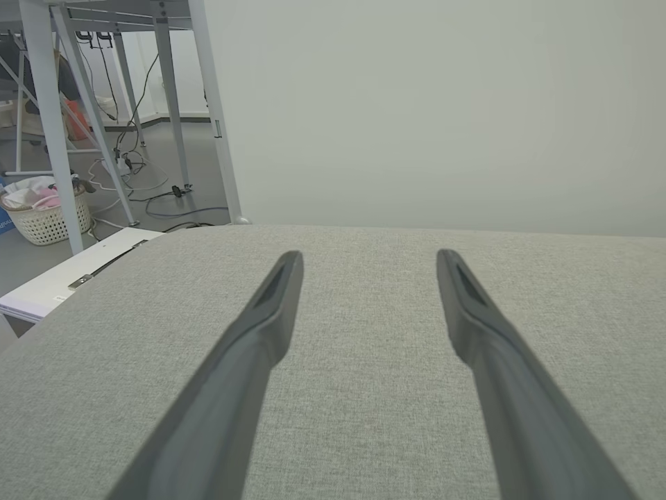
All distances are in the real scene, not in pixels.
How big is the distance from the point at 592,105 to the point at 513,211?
0.724ft

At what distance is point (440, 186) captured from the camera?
64.9 cm

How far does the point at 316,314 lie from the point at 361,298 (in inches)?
1.83

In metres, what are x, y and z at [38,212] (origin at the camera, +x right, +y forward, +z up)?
(-0.999, 1.175, 0.129)

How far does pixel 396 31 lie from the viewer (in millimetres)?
522

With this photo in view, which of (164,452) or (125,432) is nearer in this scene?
(164,452)

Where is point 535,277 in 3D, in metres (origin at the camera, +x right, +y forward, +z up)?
(0.214, 0.340, -0.029)

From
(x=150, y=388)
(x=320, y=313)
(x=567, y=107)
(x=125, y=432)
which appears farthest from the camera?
(x=567, y=107)

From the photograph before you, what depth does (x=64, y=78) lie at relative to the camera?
214.0cm

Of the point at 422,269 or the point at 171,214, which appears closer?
the point at 422,269

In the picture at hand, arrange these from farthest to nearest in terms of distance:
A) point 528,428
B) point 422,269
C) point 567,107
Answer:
point 567,107, point 422,269, point 528,428

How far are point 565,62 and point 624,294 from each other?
40.0 centimetres

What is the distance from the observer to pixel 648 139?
0.523 m

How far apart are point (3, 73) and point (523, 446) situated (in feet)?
9.336

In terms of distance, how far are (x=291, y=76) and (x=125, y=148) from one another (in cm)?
209.2

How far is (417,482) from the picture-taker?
193mm

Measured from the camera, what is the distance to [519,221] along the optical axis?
2.136 ft

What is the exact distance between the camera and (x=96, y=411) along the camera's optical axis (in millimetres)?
249

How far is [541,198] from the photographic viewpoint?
2.026 ft

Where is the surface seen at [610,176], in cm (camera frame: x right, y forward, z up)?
(50.8, 56.9, 13.5)

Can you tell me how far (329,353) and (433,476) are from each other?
0.111 m

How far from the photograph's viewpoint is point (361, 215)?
0.721 meters

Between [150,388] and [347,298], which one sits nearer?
[150,388]
